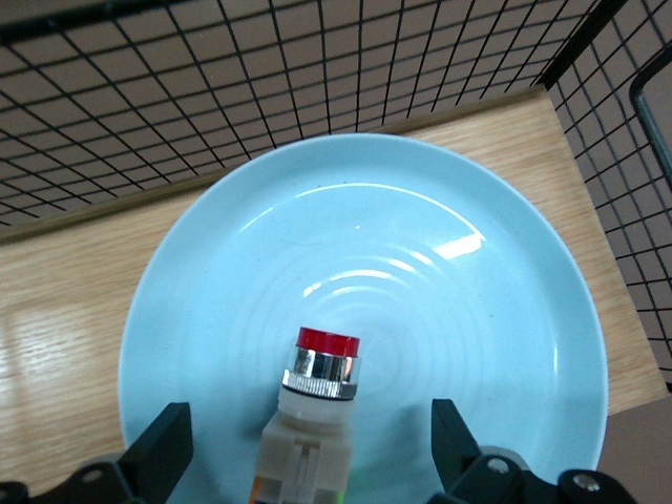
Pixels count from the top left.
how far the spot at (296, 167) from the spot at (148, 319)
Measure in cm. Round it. 8 cm.
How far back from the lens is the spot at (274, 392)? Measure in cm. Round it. 17 cm.
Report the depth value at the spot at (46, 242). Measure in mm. 179 mm.
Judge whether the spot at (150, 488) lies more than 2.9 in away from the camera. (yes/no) Yes.
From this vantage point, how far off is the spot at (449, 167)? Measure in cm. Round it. 17 cm.
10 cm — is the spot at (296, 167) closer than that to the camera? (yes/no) No.
